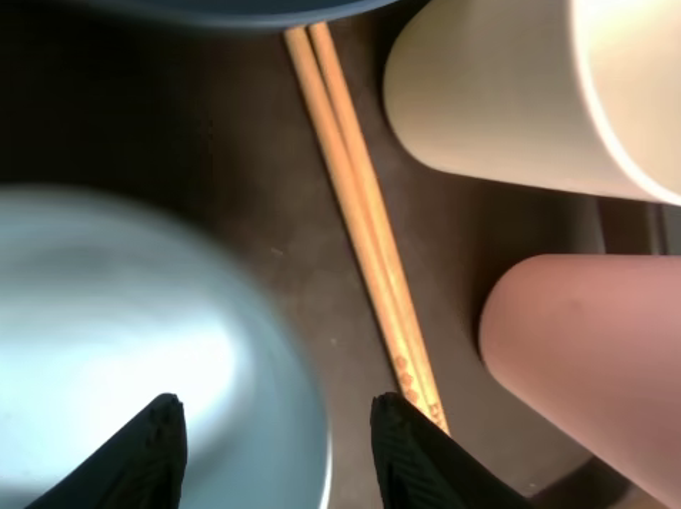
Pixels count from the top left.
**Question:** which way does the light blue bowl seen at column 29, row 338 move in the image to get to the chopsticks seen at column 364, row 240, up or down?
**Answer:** up

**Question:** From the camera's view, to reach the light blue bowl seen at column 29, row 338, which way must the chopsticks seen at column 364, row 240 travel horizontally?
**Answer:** left

